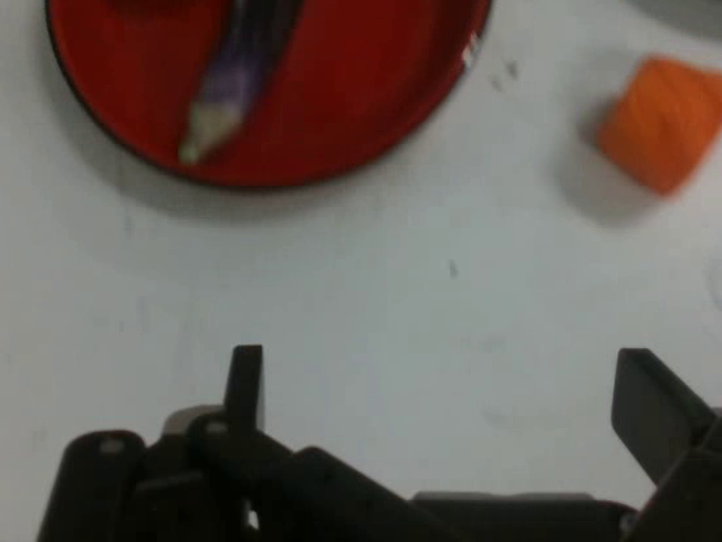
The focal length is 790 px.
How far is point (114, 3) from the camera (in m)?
0.464
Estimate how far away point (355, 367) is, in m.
0.412
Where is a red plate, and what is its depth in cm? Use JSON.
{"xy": [382, 84], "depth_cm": 43.5}
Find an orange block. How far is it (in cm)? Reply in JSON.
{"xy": [662, 123], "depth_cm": 36.3}
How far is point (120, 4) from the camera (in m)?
0.464
